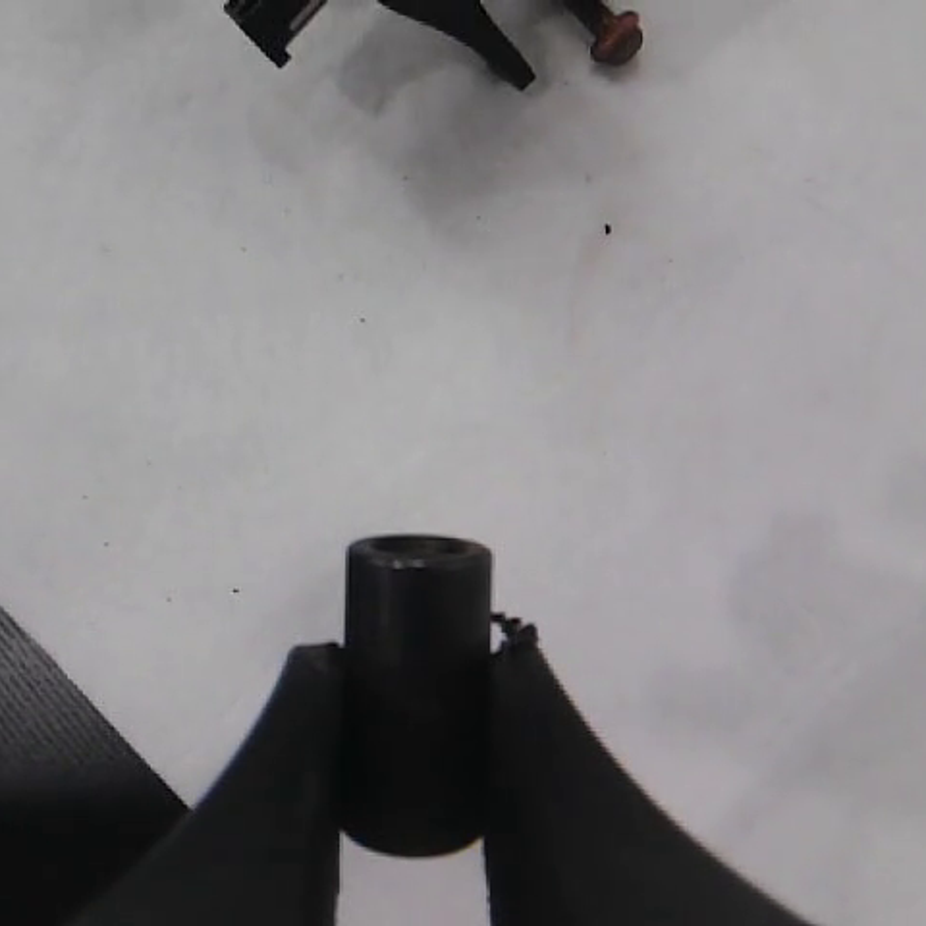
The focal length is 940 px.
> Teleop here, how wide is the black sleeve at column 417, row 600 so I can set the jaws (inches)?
That'd be about 0.6 inches.
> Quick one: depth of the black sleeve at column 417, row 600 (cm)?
The black sleeve at column 417, row 600 sits about 10.5 centimetres away.
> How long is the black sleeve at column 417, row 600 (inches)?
1.4 inches end to end.
